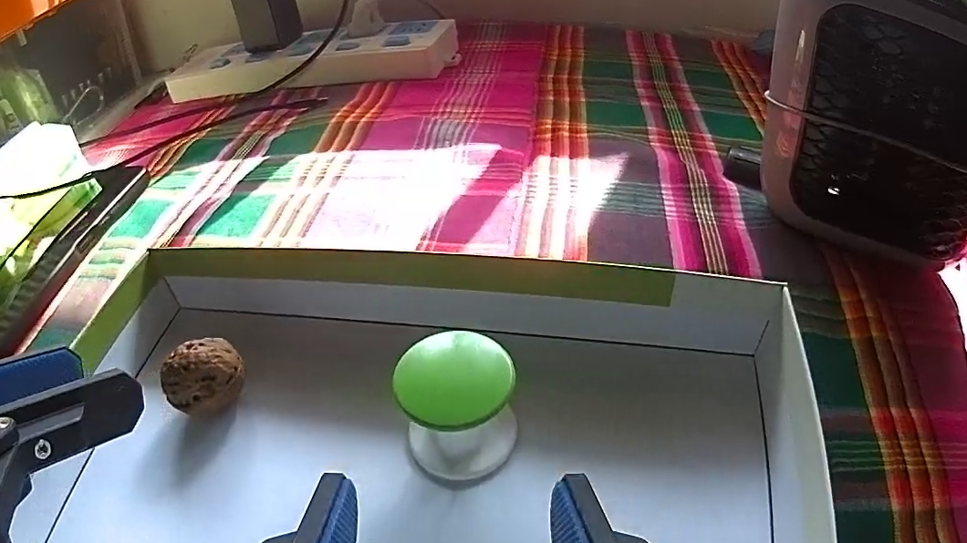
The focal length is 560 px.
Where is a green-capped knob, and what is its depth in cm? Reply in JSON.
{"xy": [454, 380], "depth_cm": 15.1}
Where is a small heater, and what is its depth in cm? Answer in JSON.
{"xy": [896, 76], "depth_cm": 14.4}
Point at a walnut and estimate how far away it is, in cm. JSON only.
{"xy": [202, 375], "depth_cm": 17.4}
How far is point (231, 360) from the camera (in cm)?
18.0
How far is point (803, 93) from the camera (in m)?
0.175
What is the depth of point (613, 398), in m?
0.177
